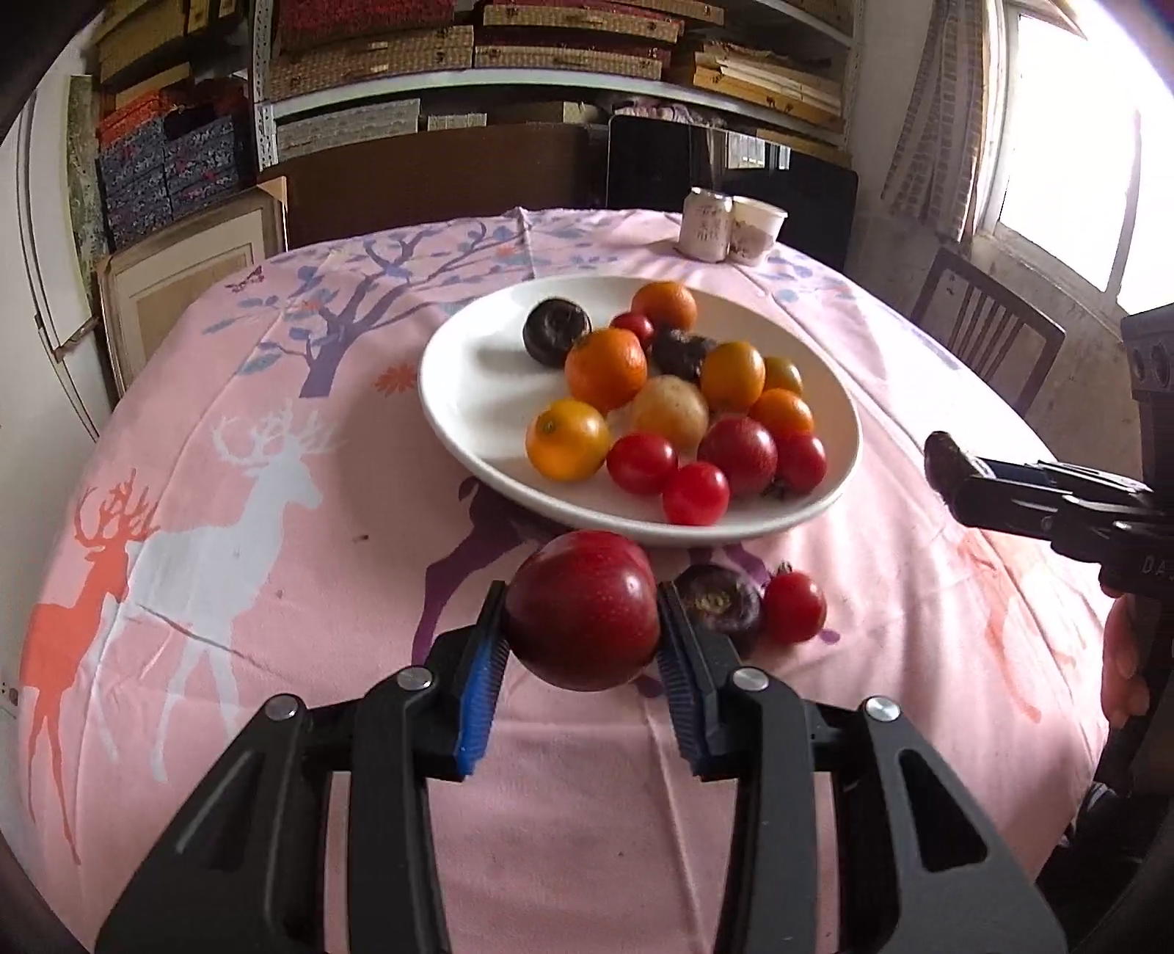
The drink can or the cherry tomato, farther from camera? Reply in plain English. Looks like the drink can.
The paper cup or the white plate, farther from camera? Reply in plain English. Looks like the paper cup.
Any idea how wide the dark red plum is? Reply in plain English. Roughly 34 mm.
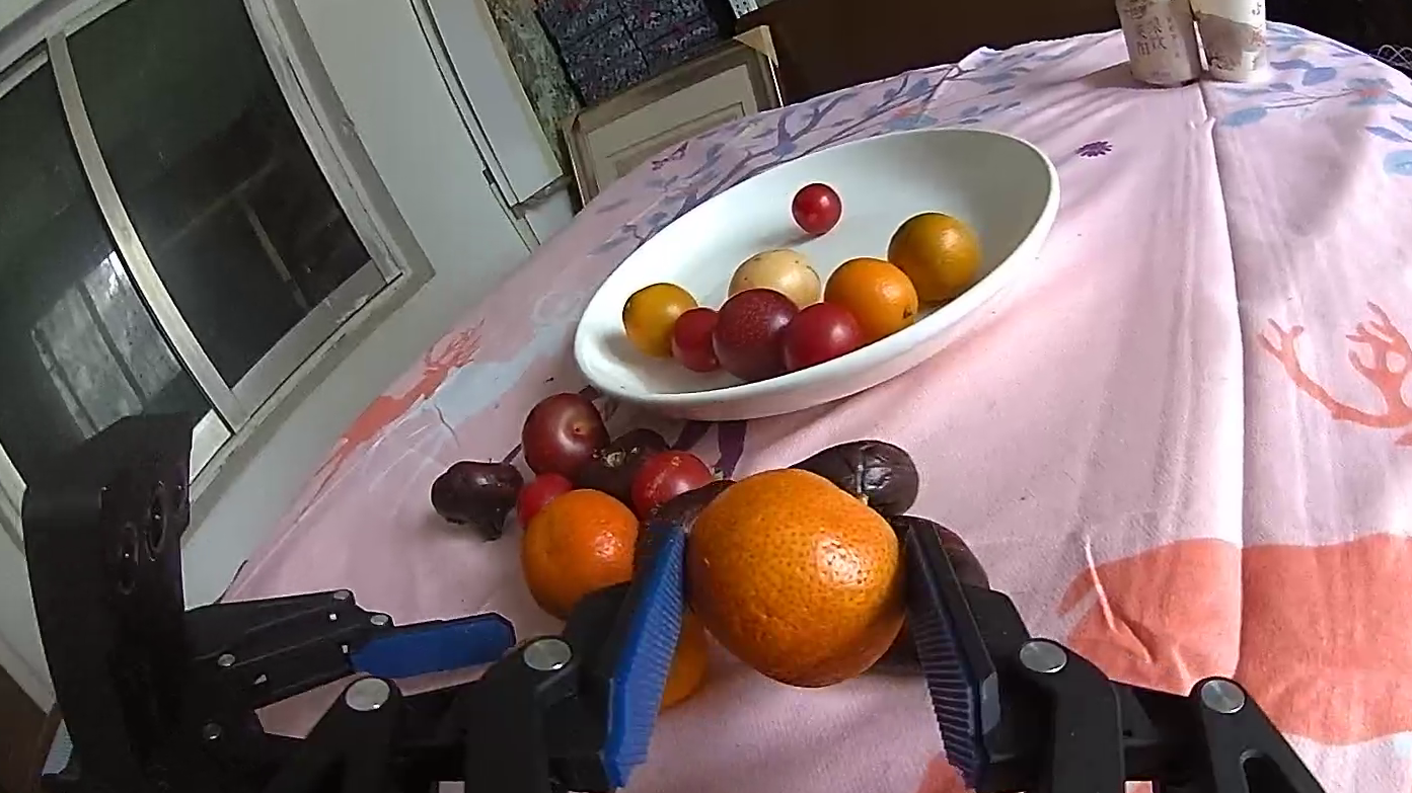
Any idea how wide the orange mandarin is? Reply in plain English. Roughly 44 mm.
